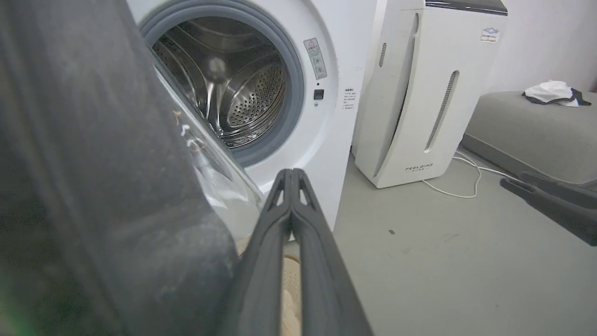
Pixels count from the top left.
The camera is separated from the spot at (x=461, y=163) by 1.203 m.
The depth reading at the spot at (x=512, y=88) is 1.273 m.
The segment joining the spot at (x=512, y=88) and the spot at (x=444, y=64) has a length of 0.973 m.
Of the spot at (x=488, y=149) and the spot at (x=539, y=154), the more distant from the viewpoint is the spot at (x=488, y=149).
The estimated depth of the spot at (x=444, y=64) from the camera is 0.721 m.
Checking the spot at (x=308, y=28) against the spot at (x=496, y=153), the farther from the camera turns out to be the spot at (x=496, y=153).
